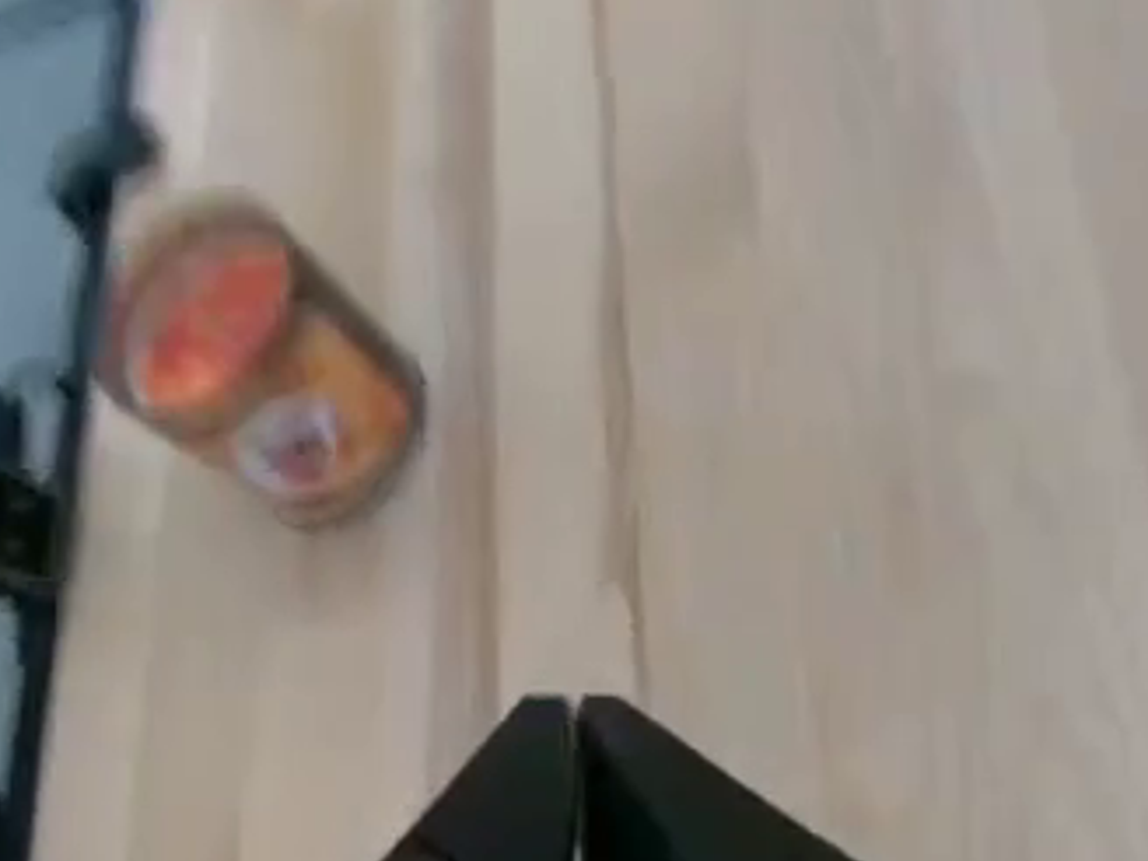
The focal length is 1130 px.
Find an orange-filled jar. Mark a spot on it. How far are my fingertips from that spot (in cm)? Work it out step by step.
Where the fingertips would meet: at (564, 740), depth ≈ 10.9 cm
Orange-filled jar: at (250, 362), depth ≈ 33.2 cm
Forward = object depth - fingertip depth = 33.2 - 10.9 = 22.3 cm
Right of the fingertips ≈ -7.1 cm
Down from the fingertips ≈ -7.3 cm
Distance = √(forward² + right² + down²) = √(22.3² + (-7.1)² + (-7.3)²) = 24.5 cm
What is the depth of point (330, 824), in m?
0.369
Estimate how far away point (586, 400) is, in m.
0.381
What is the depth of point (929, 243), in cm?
34.8
